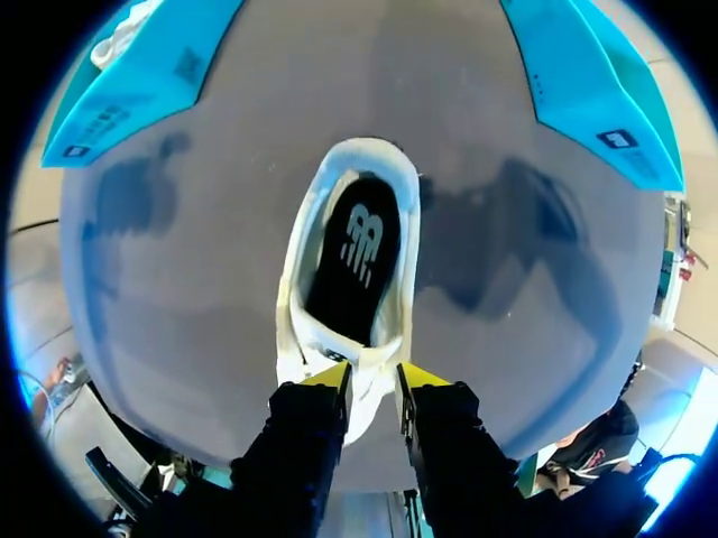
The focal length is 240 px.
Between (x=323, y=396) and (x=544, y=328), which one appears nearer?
(x=323, y=396)

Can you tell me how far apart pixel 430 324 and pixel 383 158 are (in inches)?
7.27

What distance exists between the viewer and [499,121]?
19.3 centimetres

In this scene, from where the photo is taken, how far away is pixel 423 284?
0.23m

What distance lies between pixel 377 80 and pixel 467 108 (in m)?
0.10

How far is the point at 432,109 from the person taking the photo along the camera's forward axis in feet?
0.62

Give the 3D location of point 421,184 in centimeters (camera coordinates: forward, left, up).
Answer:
(20.5, -4.3, 8.5)

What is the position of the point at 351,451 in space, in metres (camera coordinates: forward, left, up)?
(0.278, 0.034, -0.260)

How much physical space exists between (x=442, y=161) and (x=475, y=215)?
0.06 meters

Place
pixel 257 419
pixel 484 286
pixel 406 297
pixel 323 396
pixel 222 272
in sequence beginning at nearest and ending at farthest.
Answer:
pixel 323 396, pixel 406 297, pixel 222 272, pixel 484 286, pixel 257 419

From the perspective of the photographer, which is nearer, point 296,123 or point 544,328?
point 296,123

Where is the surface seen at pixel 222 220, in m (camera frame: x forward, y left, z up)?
(0.196, 0.152, 0.055)

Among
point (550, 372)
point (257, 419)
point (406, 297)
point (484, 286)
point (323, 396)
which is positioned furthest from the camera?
point (550, 372)

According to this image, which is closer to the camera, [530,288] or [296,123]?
[296,123]

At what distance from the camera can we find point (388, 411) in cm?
26.2

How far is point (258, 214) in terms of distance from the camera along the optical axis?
199mm

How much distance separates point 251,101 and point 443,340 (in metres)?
0.33

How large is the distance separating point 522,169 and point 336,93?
0.698 feet

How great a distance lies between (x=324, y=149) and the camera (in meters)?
0.19

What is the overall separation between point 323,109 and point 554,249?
1.003 feet

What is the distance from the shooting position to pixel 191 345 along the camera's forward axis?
0.730 ft

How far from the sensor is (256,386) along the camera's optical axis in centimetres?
24.0

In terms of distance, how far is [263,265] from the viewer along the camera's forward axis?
0.21 m
